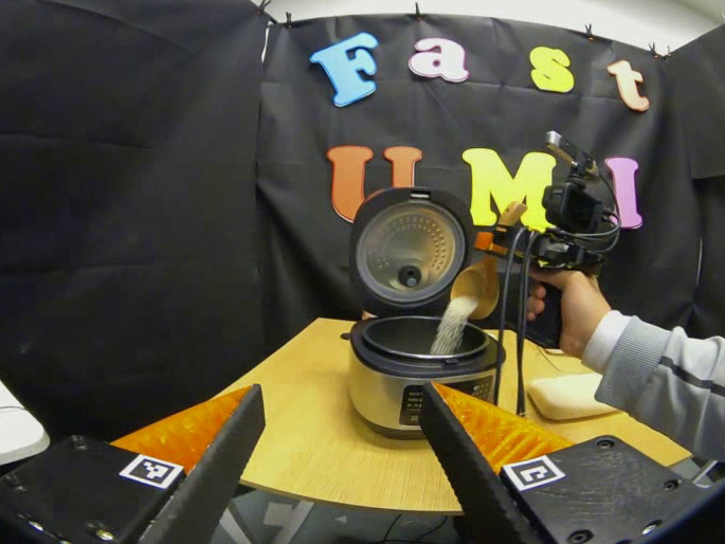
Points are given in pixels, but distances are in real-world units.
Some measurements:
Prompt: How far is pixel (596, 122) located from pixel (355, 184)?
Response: 98.1 centimetres

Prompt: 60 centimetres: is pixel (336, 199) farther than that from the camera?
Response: yes

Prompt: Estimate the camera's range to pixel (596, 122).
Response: 92.5 centimetres

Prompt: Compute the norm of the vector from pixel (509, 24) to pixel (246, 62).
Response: 107.6 centimetres

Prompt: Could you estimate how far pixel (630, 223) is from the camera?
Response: 94.1 centimetres

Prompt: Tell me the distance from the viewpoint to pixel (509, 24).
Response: 90.7 centimetres

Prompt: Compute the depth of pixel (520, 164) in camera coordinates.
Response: 101.6 centimetres

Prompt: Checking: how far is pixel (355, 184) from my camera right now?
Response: 108.5 centimetres

